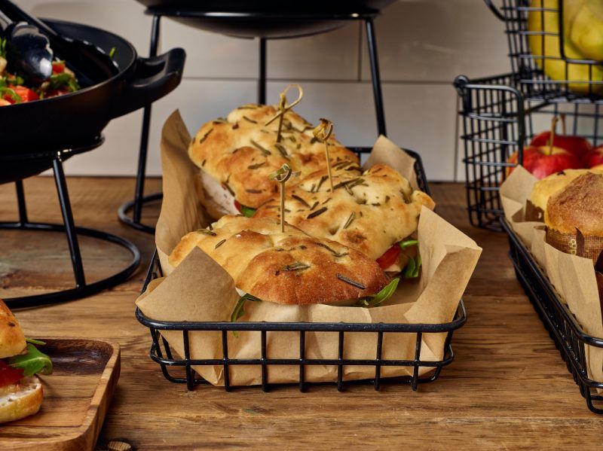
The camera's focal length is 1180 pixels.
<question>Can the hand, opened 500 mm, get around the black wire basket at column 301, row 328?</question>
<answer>yes</answer>
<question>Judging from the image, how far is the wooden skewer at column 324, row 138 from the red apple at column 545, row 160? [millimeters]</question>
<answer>Somewhere around 370 mm.</answer>
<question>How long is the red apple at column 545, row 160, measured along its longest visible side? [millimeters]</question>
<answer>around 73 mm</answer>
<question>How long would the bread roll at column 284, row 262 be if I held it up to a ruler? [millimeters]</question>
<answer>About 147 mm.</answer>
